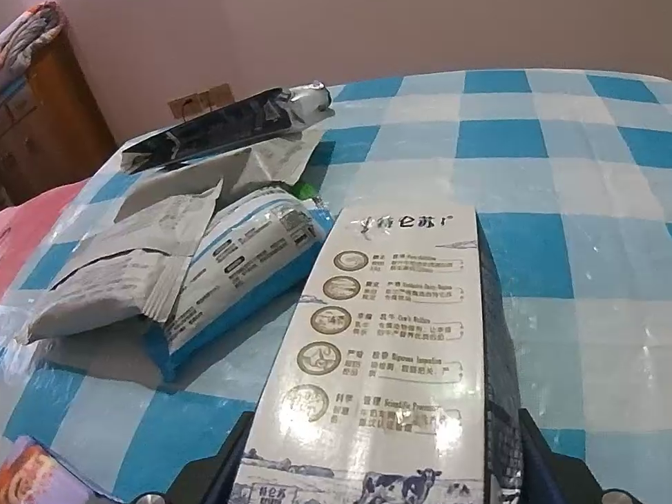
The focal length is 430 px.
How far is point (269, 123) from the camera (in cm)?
25.2
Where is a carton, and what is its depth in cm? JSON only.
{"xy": [380, 468], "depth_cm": 8.4}
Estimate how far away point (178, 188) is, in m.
0.224
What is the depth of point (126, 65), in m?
1.368
